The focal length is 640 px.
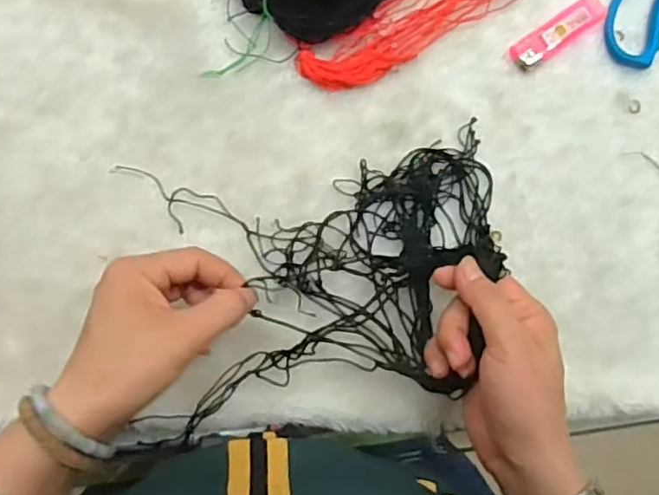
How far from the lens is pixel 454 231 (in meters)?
0.450

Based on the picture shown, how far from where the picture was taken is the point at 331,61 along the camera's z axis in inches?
17.88

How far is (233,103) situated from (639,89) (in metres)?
0.305

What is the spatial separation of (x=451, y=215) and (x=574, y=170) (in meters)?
0.100

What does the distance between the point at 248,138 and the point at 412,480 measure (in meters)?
0.248

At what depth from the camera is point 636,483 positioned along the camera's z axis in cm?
133.8

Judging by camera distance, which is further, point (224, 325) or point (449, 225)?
point (449, 225)

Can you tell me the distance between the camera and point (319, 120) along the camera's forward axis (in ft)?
1.496

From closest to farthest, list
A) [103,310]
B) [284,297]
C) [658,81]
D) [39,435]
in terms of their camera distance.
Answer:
[39,435], [103,310], [284,297], [658,81]

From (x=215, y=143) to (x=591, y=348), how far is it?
0.999 feet

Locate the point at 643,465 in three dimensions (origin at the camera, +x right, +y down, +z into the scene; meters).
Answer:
(0.669, 0.459, 1.352)

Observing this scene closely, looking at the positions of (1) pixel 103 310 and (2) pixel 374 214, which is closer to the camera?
(1) pixel 103 310

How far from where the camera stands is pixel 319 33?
44.1 centimetres

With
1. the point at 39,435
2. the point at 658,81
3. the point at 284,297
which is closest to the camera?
the point at 39,435

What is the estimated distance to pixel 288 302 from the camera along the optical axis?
426 mm

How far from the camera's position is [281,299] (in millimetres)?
424

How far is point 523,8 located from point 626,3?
0.270 feet

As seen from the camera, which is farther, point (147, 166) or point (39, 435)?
point (147, 166)

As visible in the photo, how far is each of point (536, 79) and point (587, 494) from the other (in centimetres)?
28.6

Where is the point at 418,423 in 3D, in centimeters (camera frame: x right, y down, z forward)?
(6.3, 12.1, 44.6)

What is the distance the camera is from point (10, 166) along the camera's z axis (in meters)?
0.437

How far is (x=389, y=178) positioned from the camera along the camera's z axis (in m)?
0.449

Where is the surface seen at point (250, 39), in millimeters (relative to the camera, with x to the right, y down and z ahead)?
(-56, -149, 451)
